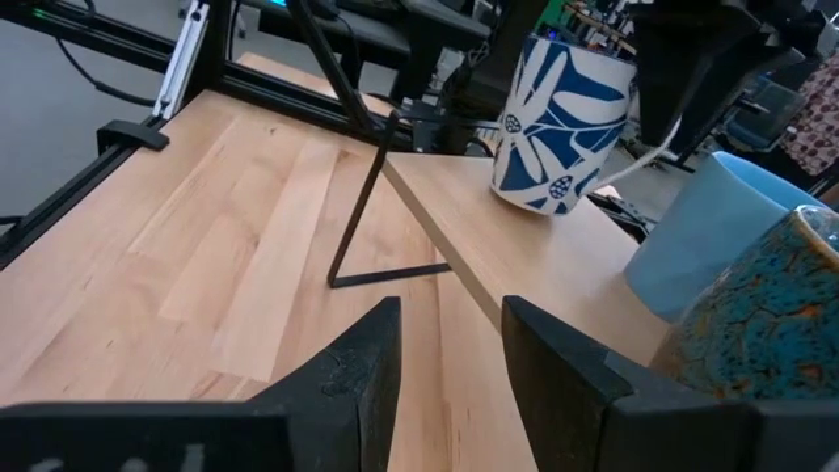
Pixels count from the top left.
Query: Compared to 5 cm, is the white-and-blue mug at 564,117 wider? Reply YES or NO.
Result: YES.
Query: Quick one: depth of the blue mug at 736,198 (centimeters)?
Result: It's 23.8 cm away.
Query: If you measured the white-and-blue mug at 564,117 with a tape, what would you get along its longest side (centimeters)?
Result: About 11.1 cm, I think.
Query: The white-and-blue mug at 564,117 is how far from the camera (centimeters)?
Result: Maybe 27.1 cm.
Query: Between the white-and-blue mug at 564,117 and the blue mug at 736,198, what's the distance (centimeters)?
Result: It's about 10.7 cm.
